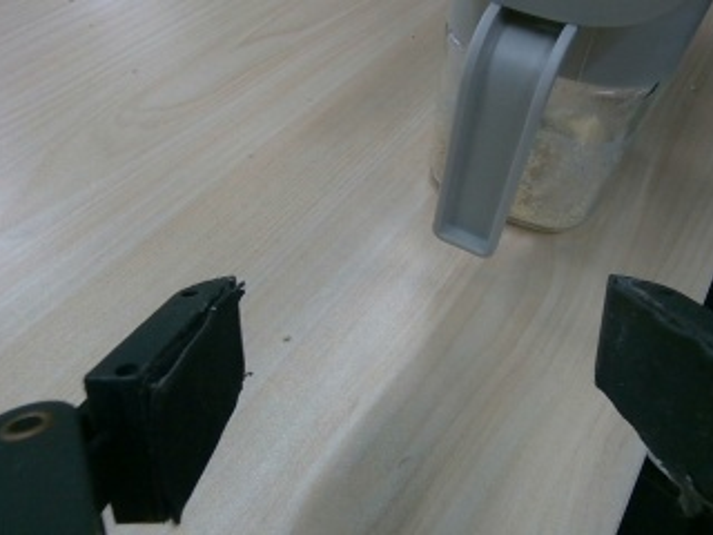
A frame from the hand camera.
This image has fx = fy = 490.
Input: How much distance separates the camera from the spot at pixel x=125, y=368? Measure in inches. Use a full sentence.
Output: In camera coordinates, the spot at pixel x=125, y=368 has a depth of 2.7 in.
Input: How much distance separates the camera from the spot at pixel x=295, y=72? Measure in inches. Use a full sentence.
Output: In camera coordinates, the spot at pixel x=295, y=72 has a depth of 10.3 in.
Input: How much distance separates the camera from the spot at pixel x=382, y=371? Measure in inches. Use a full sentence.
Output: In camera coordinates, the spot at pixel x=382, y=371 has a depth of 6.4 in.
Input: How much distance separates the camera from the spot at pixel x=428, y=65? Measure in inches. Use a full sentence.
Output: In camera coordinates, the spot at pixel x=428, y=65 has a depth of 10.4 in.
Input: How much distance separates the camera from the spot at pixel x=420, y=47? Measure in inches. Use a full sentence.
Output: In camera coordinates, the spot at pixel x=420, y=47 has a depth of 10.8 in.
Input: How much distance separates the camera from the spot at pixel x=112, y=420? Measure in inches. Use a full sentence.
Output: In camera coordinates, the spot at pixel x=112, y=420 has a depth of 2.6 in.
